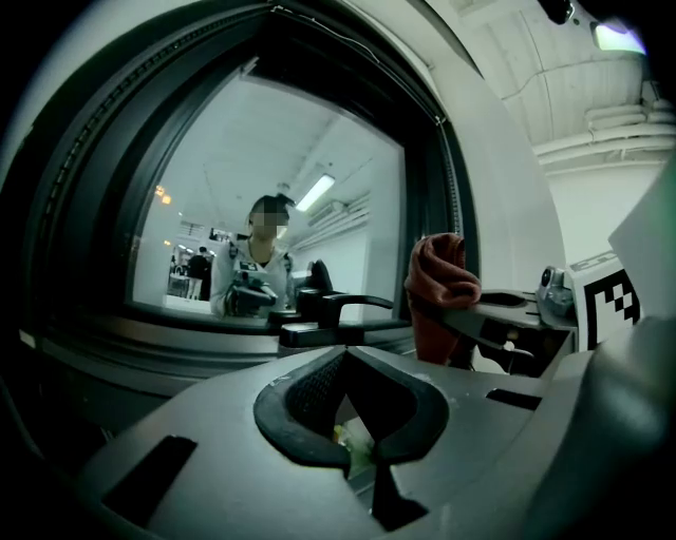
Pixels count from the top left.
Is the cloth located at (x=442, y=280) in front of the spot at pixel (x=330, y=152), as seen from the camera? yes
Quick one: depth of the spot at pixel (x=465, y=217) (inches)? roughly 14.4 in
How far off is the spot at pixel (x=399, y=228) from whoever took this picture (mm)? roughly 541 mm
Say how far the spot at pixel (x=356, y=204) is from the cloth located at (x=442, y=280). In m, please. roughly 2.948 m
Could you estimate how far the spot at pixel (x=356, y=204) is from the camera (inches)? roughly 111.0 in
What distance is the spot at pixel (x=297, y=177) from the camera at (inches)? roughly 83.1 in
